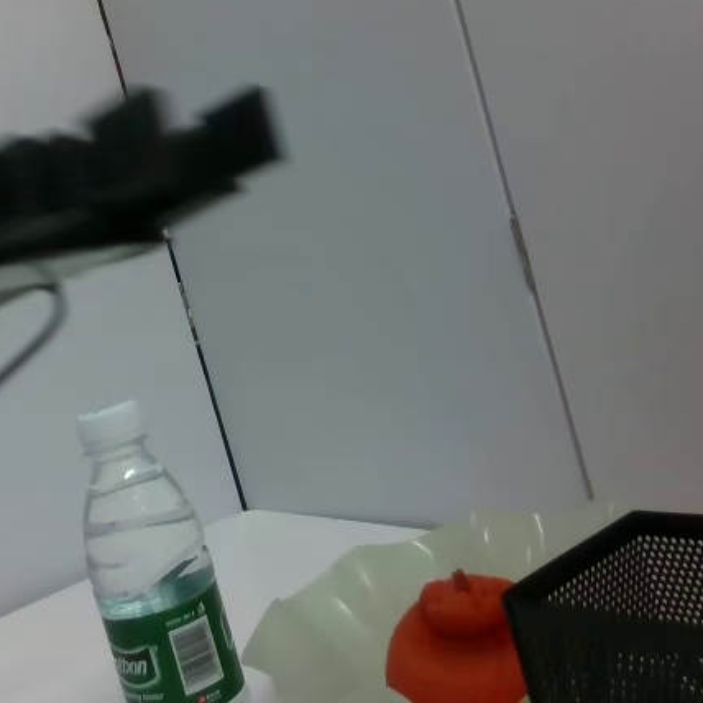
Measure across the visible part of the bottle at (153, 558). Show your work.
Physical size ≈ 5.9 cm
Edge pixels: (89, 577), (206, 544)
Size in pixels = √((206 - 89)² + (577 - 544)²) = 122 px
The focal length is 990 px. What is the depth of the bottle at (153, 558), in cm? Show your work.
Distance = focal length × physical size / size in pixels = 990 × 5.9 / 122 = 47.9 cm
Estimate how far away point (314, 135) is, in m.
0.743
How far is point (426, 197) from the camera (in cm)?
66.7
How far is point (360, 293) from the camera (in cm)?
74.8
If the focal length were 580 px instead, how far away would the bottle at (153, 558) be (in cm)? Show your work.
Distance = focal length × physical size / size in pixels = 580 × 5.9 / 122 = 28.0 cm
